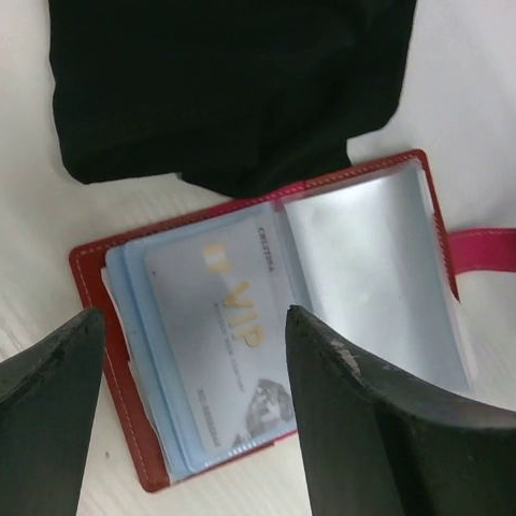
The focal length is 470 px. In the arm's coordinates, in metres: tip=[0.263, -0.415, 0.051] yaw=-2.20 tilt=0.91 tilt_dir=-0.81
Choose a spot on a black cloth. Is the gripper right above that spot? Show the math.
Black cloth: pixel (221, 91)
Spot straight below the gripper: (174, 308)
Offset right in the image ≈ 0.015 m
Offset up in the image ≈ 0.079 m
Image right, in the arm's axes = (cos(yaw), sin(yaw)) = (cos(-2.20), sin(-2.20)) = (-0.589, -0.808)
Image up, in the arm's axes = (-sin(yaw), cos(yaw)) = (0.808, -0.589)
Move = offset right · image right + offset up · image up = 0.015 · (-0.589, -0.808) + 0.079 · (0.808, -0.589) = (0.055, -0.059) m
Target = tip + move = (0.263, -0.415) + (0.055, -0.059) = (0.318, -0.474) m
Length of the move = √(0.055² + (-0.059)²) = 0.081 m
Lined up (within 0.02 m)? 0.081 ≥ 0.02, so no
